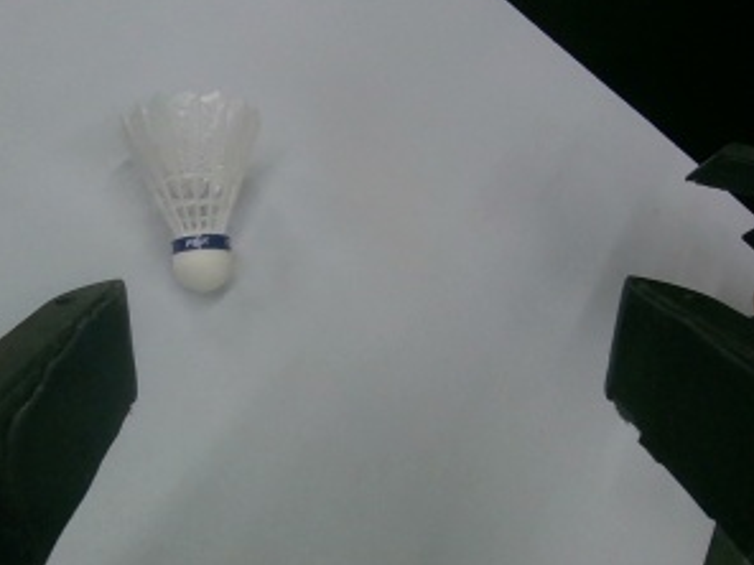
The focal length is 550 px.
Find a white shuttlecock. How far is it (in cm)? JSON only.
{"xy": [194, 131], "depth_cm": 23.1}
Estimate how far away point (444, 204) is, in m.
0.32
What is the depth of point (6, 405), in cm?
6.1
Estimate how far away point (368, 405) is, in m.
0.25
